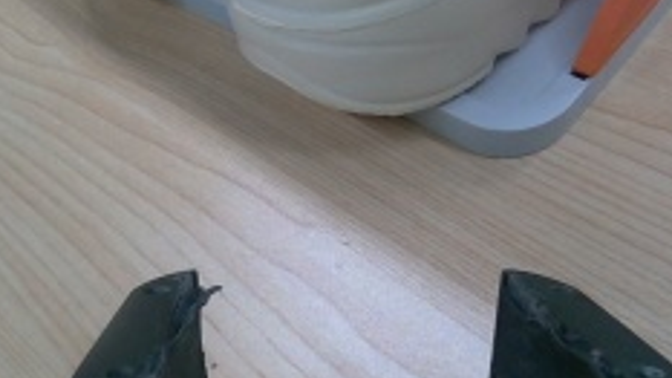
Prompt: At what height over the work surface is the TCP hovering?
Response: The drop is 2.4 inches.

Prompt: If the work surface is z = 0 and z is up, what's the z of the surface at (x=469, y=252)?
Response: Its height is 0.0 inches.

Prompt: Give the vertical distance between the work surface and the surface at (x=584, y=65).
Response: Its height is 0.6 inches.

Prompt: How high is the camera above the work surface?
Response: The camera is at 6.5 inches.

